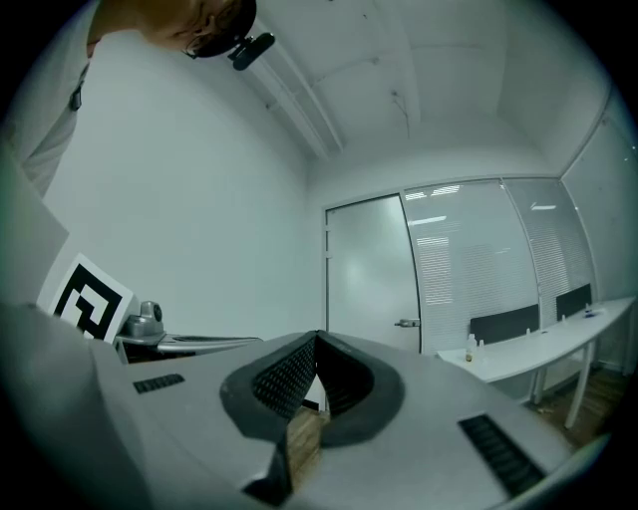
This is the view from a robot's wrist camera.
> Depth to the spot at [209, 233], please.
828 millimetres
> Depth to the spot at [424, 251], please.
1250 millimetres
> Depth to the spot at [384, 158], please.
1701 millimetres
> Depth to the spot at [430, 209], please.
1306 millimetres
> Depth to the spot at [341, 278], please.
1577 millimetres
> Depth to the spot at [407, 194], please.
1453 millimetres
